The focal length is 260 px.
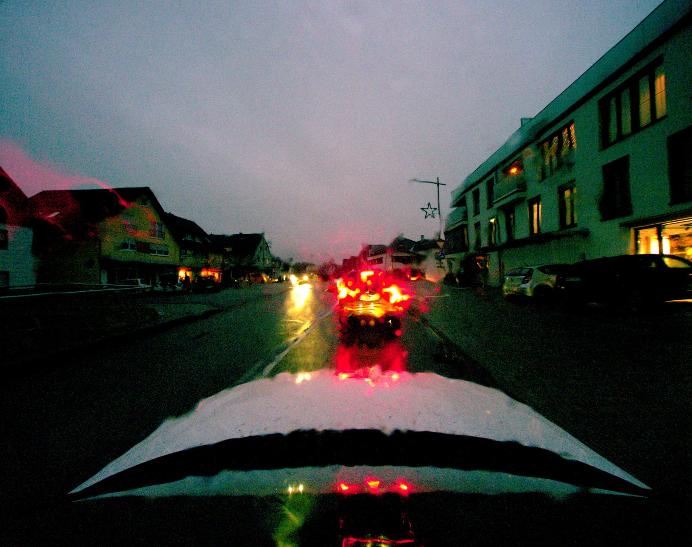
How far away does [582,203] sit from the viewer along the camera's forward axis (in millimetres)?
12897

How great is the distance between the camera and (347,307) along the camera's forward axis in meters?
7.20

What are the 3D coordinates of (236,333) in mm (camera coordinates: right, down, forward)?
(-2962, 1572, 6723)

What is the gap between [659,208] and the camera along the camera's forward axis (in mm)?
9667

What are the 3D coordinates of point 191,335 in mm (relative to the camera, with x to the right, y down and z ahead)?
(-4110, 1604, 6663)

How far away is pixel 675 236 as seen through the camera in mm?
9466

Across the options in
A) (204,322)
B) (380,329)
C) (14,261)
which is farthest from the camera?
(14,261)

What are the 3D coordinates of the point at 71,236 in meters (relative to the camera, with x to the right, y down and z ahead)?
(-28.27, -3.51, 26.18)

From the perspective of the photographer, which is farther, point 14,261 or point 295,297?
point 14,261

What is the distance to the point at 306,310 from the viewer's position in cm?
1100

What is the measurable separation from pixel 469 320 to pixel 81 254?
3596cm

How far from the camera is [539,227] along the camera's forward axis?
16326 mm

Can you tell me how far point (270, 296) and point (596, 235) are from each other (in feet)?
59.3

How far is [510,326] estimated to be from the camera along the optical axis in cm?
663

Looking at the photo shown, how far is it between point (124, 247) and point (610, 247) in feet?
135

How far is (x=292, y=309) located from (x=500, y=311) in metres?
7.79

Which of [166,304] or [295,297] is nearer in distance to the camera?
[166,304]

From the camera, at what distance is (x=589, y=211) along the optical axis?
1255 centimetres

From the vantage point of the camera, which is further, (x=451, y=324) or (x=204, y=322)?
(x=204, y=322)

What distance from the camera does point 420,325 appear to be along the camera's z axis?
7615mm

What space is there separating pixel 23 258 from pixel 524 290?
35615mm

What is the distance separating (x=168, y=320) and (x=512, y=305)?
11.6 m

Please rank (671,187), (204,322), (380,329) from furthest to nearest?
(671,187)
(204,322)
(380,329)
